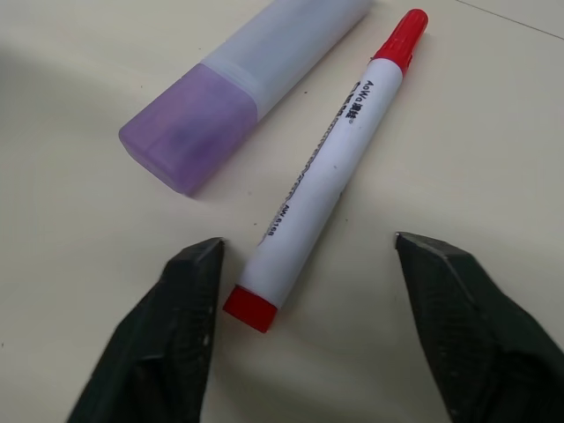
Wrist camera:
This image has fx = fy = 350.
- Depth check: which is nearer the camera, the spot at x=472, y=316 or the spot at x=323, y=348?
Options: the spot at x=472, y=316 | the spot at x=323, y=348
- the spot at x=472, y=316
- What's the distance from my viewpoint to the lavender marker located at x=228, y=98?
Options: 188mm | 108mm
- 108mm
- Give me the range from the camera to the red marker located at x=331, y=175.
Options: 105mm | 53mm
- 105mm
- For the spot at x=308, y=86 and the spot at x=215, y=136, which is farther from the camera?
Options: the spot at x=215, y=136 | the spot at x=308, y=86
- the spot at x=308, y=86
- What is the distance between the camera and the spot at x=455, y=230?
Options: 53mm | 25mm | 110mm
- 110mm
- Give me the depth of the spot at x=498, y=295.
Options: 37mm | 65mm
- 65mm
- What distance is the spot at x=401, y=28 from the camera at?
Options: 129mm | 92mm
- 129mm
